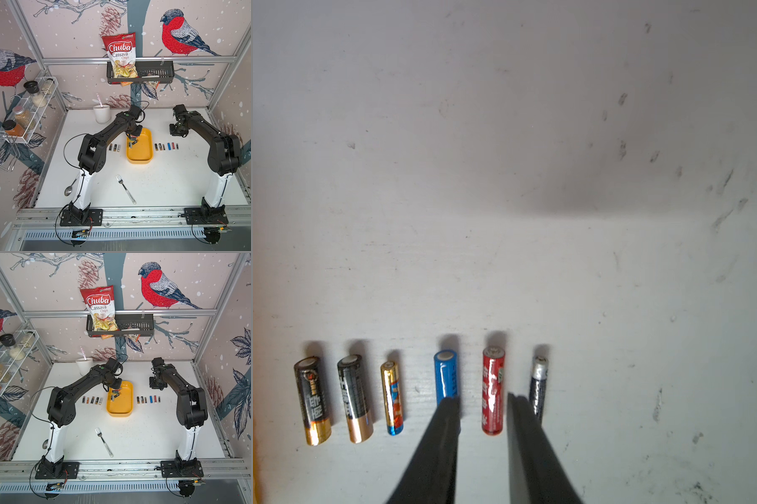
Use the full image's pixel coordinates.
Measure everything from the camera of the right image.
finger-to-red battery at [493, 375] gap: 7 cm.
